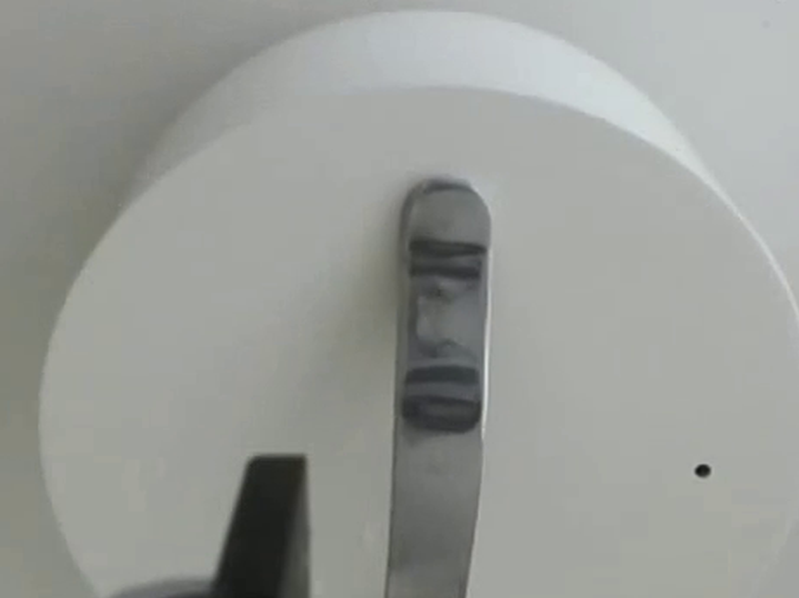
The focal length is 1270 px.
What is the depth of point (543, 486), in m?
0.341
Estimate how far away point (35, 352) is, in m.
0.457
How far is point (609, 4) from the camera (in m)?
0.409
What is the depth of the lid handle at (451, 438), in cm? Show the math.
Real span ≈ 2.1 cm
Edges: (393, 435), (483, 440)
Apparent span = √((483 - 393)² + (440 - 435)²) = 90 px
Distance = focal length × real span / apparent span = 1270 × 2.1 / 90 = 29.6 cm
